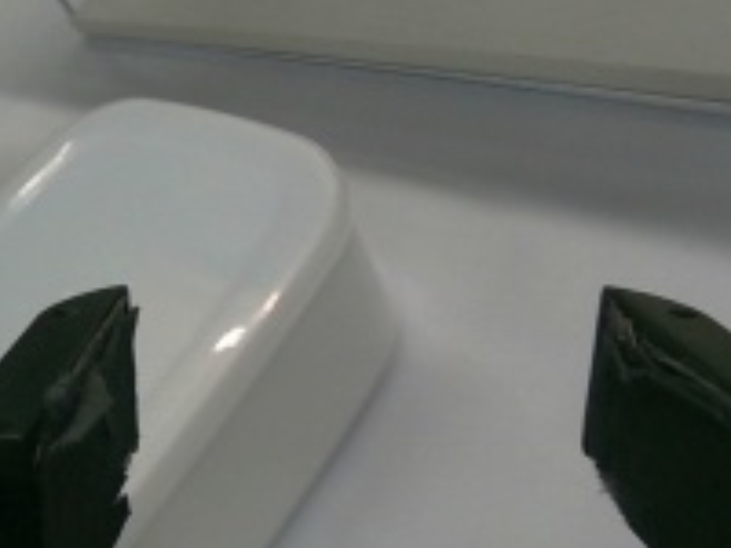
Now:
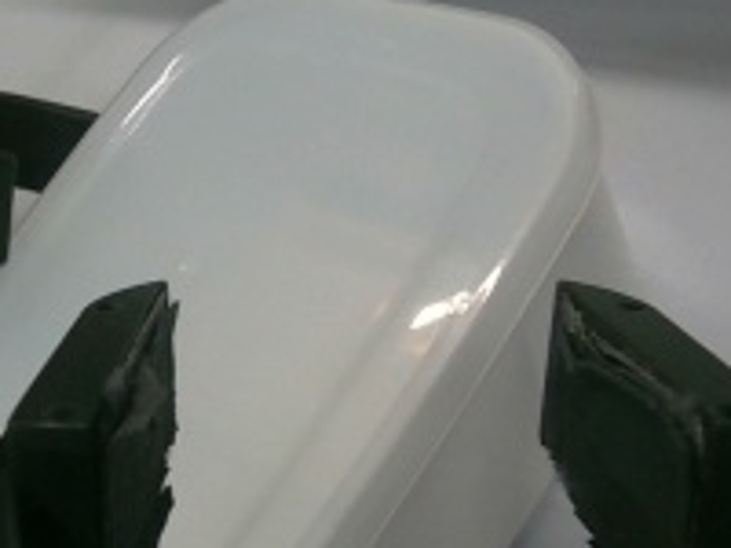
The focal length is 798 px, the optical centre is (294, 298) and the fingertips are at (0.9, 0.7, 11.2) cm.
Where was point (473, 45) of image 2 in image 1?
[273, 152]
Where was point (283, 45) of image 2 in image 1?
[151, 141]
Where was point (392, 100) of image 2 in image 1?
[220, 187]
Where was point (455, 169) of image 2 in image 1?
[252, 237]
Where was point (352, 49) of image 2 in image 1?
[198, 149]
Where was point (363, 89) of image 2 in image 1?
[202, 178]
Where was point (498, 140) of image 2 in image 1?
[281, 218]
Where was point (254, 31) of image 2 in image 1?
[131, 129]
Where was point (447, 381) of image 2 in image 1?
[225, 386]
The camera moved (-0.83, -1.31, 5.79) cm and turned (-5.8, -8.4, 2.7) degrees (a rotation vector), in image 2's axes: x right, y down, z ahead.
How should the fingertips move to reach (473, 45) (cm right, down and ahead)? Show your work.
Same point in image 1: (273, 152)
Lens distortion: small
Corrected for the turn = (273, 152) rotated by (5.8, 8.4, -2.7) degrees = (382, 64)
Disparity in x = 382 - 473 = -91 px
Pixels from centre = 382 - 294 = 88 px
Depth = (focal length * move right - pixels from centre * move ahead) / disparity = (798 * (-0.83) - 88 * 5.79) / (-91) = (-662.34 - 509.52) / (-91) = -1171.86 / (-91) = 12.9 cm
Right of the camera = (x - centre x) * depth / focal length = (473 - 294) * 12.9 / 798 = 2.9 cm
Down from the camera = (y - centre y) * depth / focal length = (45 - 298) * 12.9 / 798 = -4.1 cm
From the fingertips = (right, down, depth) - fingertips = (2.9, -4.1, 12.9) - (0.9, 0.7, 11.2) = (2.0, -4.8, 1.7) cm
Between the fingers? no
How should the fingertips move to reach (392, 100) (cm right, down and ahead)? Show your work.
Same point in image 1: (220, 187)
Lens distortion: small
Corrected for the turn = (220, 187) rotated by (5.8, 8.4, -2.7) degrees = (330, 105)
Disparity in x = 330 - 392 = -62 px
Pixels from centre = 330 - 294 = 36 px
Depth = (focal length * move right - pixels from centre * move ahead) / disparity = (798 * (-0.83) - 36 * 5.79) / (-62) = (-662.34 - 208.44) / (-62) = -870.78 / (-62) = 14.0 cm
Right of the camera = (x - centre x) * depth / focal length = (392 - 294) * 14.0 / 798 = 1.7 cm
Down from the camera = (y - centre y) * depth / focal length = (100 - 298) * 14.0 / 798 = -3.5 cm
From the fingertips = (right, down, depth) - fingertips = (1.7, -3.5, 14.0) - (0.9, 0.7, 11.2) = (0.8, -4.2, 2.8) cm
Between the fingers? no
